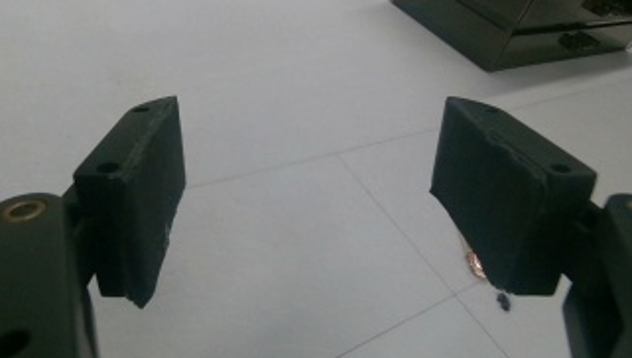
What is the distance between the camera and the spot at pixel (373,250)?
(A) 19.3 centimetres (B) 36.2 centimetres
(A)
Tell me how far it is between the spot at pixel (193,207) and the spot at pixel (404,244).
(A) 9.7 centimetres (B) 5.6 centimetres
(A)
How far into the scene is the spot at pixel (554,75), counting from the camera?
(A) 38.3 centimetres (B) 24.7 centimetres
(A)
camera distance: the spot at pixel (32,170) less than the spot at pixel (337,36)?
(A) Yes (B) No
(A)
Please determine how far apart the spot at pixel (544,303) and the spot at pixel (373,250) are.
(A) 4.6 centimetres (B) 7.9 centimetres
(B)
I want to know how far the spot at pixel (193,207) is from the camera.
(A) 18.4 centimetres (B) 11.5 centimetres (C) 4.5 centimetres (D) 7.2 centimetres
(A)
i need the depth for the spot at pixel (404,244)
(A) 31.8 centimetres (B) 8.0 centimetres (C) 20.1 centimetres (D) 12.7 centimetres
(C)
